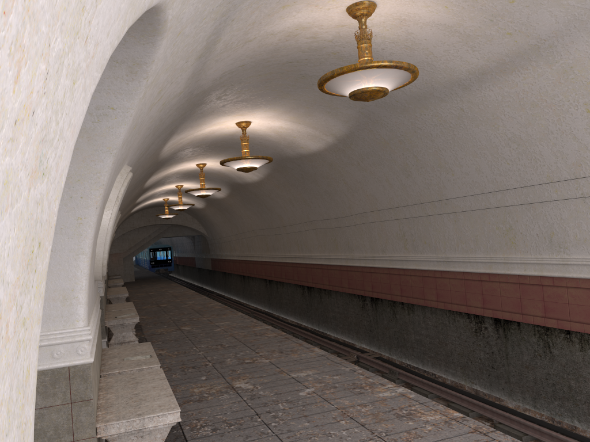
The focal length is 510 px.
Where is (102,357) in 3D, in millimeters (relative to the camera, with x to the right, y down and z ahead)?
(-2293, 1633, 6097)

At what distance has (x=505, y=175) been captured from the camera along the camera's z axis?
23.0ft

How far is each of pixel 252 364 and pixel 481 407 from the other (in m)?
3.30

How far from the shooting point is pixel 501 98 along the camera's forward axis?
617cm

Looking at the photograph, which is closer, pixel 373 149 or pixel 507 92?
pixel 507 92

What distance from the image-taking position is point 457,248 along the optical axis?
8438 millimetres

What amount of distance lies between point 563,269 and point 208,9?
5.48 metres

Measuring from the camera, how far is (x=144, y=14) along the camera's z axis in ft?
7.51

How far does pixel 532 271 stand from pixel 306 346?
11.6 ft

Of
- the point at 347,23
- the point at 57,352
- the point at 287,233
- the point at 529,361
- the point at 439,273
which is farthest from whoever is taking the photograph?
the point at 287,233

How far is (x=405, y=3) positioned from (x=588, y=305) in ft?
13.7

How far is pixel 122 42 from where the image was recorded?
268cm

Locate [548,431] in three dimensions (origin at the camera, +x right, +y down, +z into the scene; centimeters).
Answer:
(302, 252, 610)

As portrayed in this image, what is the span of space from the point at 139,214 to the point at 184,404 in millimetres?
23012

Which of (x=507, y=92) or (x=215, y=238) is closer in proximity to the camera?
(x=507, y=92)

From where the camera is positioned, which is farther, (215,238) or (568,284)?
(215,238)

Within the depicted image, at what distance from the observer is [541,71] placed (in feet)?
17.9

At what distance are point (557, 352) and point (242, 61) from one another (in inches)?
218

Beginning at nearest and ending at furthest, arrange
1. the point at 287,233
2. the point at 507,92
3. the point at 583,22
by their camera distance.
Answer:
the point at 583,22 → the point at 507,92 → the point at 287,233

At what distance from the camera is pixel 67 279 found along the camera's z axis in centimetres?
363

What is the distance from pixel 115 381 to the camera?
493cm

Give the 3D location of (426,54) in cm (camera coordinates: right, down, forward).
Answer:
(156, -198, 608)

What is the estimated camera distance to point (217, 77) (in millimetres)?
6007
